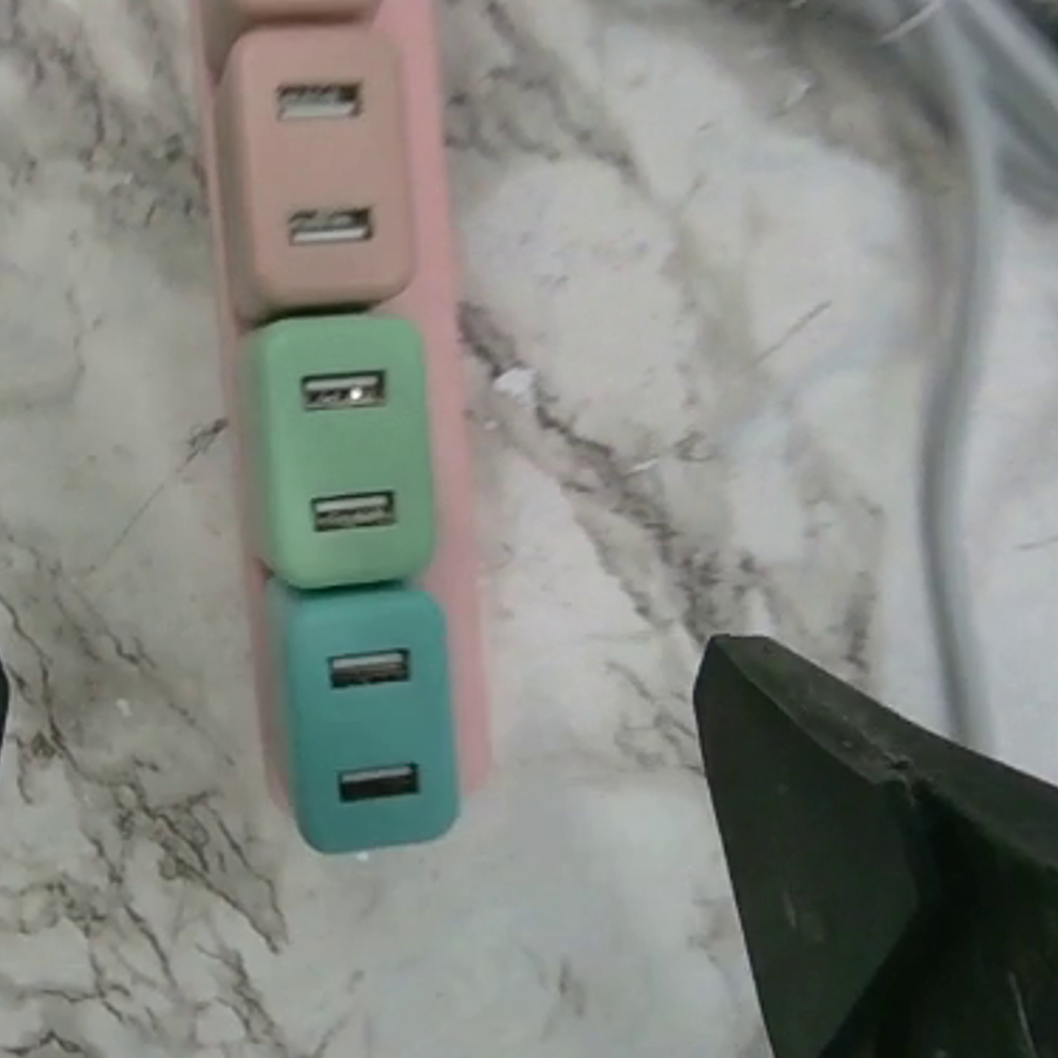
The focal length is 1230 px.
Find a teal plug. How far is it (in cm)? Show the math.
Pixel: (363, 663)
Opposite edges: (354, 590), (379, 846)
Size in the image = √((379 − 354)² + (846 − 590)²) = 257 px
Actual size ≈ 4.0 cm
Depth = focal length × actual size / size in the image = 1230 × 4.0 / 257 = 19.1 cm
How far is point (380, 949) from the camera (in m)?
0.266
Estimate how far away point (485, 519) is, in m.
0.262
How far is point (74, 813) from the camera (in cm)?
25.2
